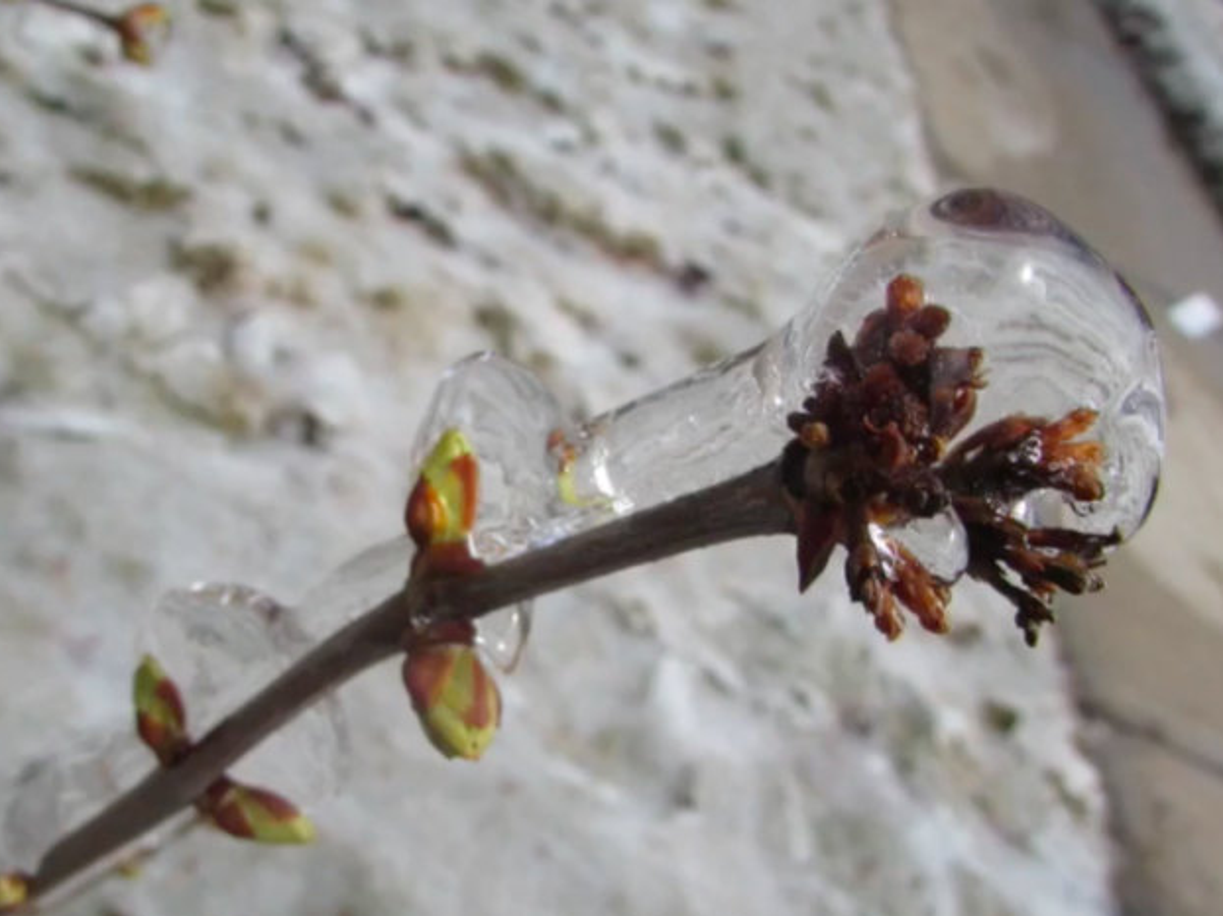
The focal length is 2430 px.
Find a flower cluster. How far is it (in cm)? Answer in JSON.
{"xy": [931, 474], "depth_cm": 14.9}
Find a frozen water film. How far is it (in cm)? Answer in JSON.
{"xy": [988, 301], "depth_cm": 16.3}
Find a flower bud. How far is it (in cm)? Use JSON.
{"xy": [453, 698], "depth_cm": 17.4}
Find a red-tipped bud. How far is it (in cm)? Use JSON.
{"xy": [158, 712], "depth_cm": 19.8}
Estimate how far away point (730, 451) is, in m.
0.178
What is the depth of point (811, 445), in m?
0.148
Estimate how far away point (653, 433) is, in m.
0.182
